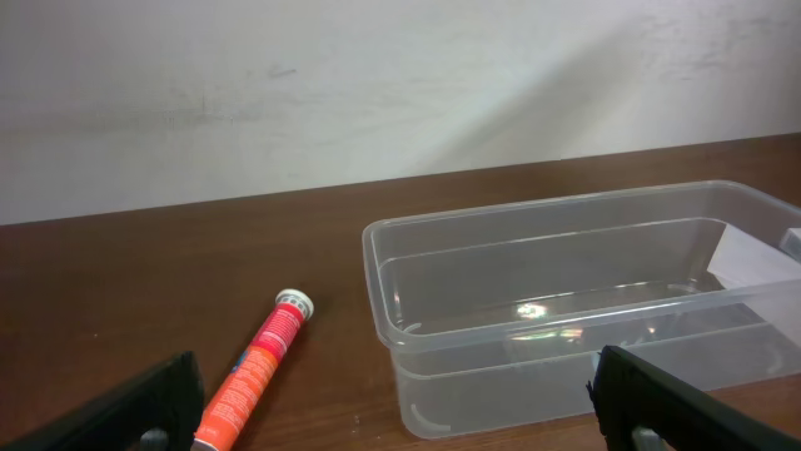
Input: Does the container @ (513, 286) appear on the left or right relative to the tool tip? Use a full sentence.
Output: To grasp the container @ (513, 286), the jaws have to slide right.
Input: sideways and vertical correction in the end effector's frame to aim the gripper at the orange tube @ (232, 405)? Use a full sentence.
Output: In the gripper frame, pointing the fingers straight at the orange tube @ (232, 405) calls for a shift of 11.1cm to the left and 14.9cm down.
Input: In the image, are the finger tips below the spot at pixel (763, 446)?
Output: No.
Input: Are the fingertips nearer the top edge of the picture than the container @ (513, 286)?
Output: No.
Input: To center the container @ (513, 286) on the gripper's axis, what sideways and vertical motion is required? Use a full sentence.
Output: Aligning the claw with the container @ (513, 286) in the gripper's own frame takes 9.9cm to the right and 13.4cm down.
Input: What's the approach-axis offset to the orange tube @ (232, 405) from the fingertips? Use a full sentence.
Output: For the fingertips to be even with the orange tube @ (232, 405), the arm must advance 11.5cm.
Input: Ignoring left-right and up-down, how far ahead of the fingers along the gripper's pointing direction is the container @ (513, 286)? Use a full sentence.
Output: The along-axis distance from the fingertips to the container @ (513, 286) works out to 23.0cm.
